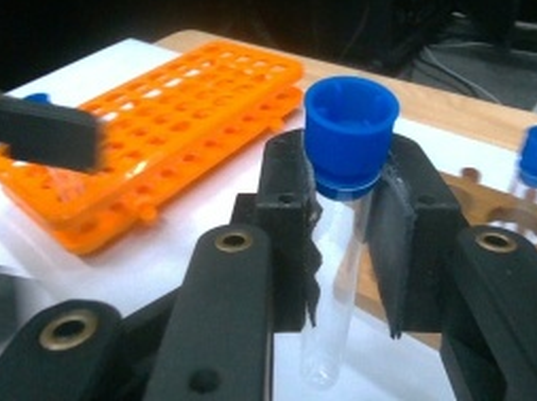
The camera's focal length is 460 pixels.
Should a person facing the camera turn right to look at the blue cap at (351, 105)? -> No
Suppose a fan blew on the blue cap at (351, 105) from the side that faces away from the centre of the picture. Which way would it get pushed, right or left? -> Left
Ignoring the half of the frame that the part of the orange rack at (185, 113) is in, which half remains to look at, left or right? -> Right
